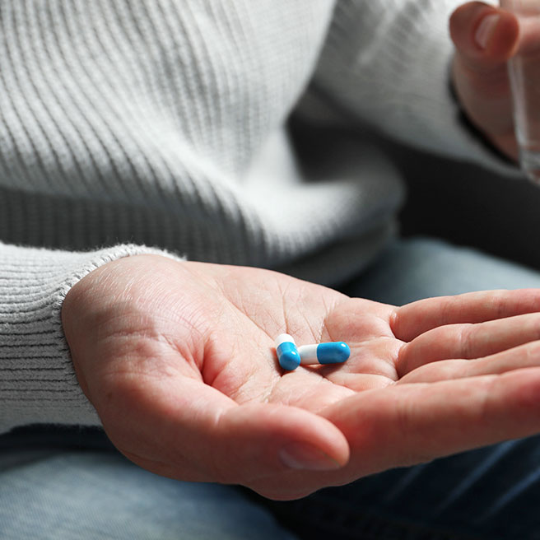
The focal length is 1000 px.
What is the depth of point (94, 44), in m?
0.40
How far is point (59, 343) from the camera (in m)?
0.32
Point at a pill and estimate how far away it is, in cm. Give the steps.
Position in the image: (324, 353)
Opposite edges: (300, 355), (349, 351)
Size in pixels = sqrt((349 - 300)^2 + (355 - 351)^2) = 49 px
Physical size ≈ 1.6 cm
Depth = focal length * physical size / size in pixels = 1000 * 1.6 / 49 = 32.7 cm
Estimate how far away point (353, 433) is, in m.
0.27
